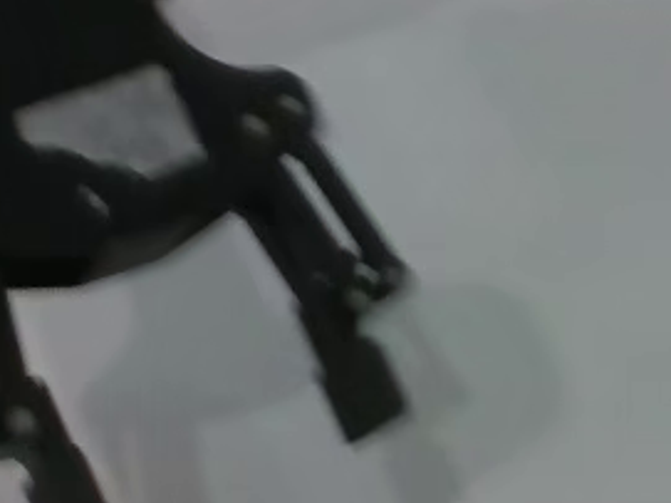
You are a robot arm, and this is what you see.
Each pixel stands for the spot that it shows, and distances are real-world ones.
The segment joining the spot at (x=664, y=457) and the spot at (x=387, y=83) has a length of 15.2 cm.
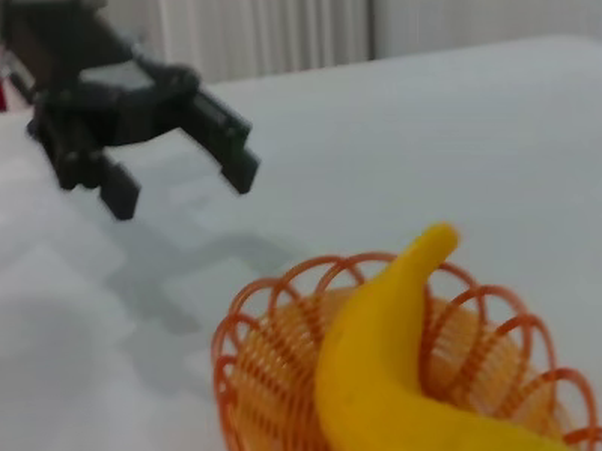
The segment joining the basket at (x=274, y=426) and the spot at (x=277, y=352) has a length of 3.4 cm.
